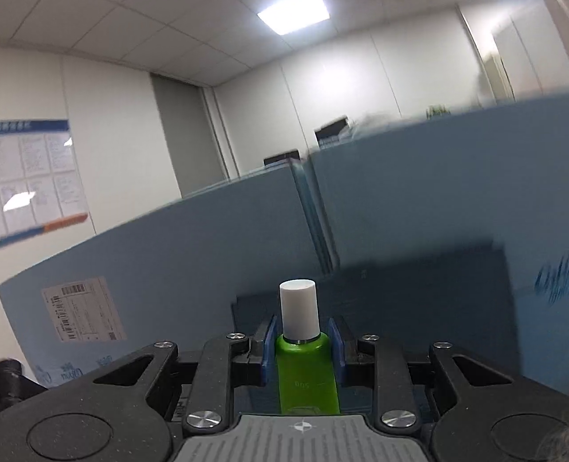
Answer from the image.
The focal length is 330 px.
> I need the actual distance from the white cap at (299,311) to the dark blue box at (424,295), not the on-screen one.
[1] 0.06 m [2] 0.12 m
2
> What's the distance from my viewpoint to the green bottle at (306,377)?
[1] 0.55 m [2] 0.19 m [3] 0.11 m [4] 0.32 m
3
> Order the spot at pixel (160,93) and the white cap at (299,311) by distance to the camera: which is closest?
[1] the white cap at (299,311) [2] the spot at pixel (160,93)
1
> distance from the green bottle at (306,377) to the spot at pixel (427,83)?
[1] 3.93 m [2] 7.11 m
1
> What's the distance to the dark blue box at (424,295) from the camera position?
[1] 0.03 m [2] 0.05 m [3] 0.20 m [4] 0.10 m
3
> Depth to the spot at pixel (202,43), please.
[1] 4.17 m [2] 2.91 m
2
